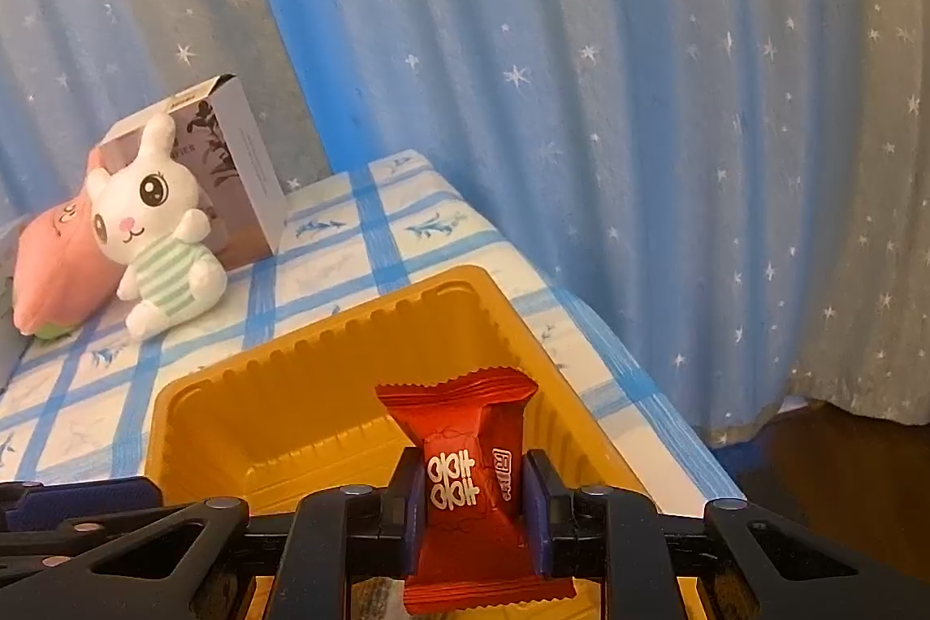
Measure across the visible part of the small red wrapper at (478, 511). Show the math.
Actual span ≈ 5.4 cm
Endpoints: (461, 376), (490, 605)
Span in pixels = √((490 - 461)² + (605 - 376)²) = 231 px
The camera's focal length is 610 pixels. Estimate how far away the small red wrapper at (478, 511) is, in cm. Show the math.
Depth = focal length · actual span / span in pixels = 610 · 5.4 / 231 = 14.3 cm
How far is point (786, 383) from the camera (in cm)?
110.9
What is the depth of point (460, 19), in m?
0.667
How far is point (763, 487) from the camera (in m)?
1.060
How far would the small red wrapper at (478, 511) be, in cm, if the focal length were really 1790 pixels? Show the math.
Depth = focal length · actual span / span in pixels = 1790 · 5.4 / 231 = 41.8 cm
